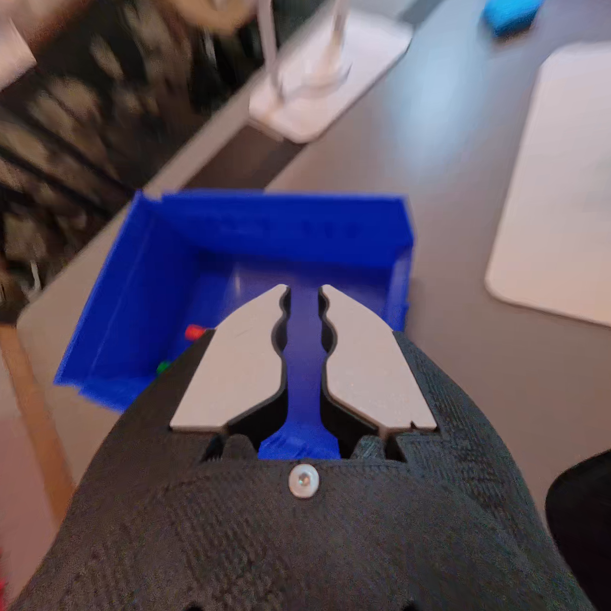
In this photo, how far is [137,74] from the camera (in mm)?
1642

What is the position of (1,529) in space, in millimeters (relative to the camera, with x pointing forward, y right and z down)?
(300, -356, 262)

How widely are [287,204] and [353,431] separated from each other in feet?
0.68

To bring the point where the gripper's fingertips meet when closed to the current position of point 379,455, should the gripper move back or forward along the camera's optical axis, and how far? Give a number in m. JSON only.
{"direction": "back", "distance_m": 0.087}

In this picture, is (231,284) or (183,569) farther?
(231,284)

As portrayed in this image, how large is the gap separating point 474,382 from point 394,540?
23.8 centimetres

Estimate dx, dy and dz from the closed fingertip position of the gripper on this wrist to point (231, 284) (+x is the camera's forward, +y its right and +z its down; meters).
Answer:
(0.192, -0.096, -0.018)

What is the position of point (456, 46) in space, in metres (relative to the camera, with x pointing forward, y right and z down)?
(0.347, 0.204, -0.350)

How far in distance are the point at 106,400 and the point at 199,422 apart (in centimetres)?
21.6

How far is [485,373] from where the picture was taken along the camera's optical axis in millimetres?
233

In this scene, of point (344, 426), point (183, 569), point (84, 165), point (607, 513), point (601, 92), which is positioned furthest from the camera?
point (84, 165)

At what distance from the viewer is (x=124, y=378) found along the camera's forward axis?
28.9cm

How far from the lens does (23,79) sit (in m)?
0.98

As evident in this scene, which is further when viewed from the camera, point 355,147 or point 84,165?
point 84,165

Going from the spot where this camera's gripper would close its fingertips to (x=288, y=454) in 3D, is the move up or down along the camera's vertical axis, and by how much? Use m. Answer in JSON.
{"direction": "down", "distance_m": 0.127}

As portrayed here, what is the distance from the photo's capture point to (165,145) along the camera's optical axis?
172.1 cm

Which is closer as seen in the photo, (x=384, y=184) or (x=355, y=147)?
(x=384, y=184)

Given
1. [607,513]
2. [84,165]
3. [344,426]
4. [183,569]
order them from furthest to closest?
[84,165], [607,513], [344,426], [183,569]

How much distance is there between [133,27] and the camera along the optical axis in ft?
7.46

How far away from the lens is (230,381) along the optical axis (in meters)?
0.07

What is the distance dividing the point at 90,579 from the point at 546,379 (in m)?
0.30

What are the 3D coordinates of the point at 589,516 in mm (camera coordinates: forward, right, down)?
(179, 199, 147)

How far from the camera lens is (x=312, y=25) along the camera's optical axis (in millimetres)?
448

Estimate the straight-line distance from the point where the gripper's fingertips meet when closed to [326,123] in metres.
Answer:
0.34

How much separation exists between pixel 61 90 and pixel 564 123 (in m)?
3.50

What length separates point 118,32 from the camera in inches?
54.38

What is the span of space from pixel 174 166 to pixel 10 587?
576 millimetres
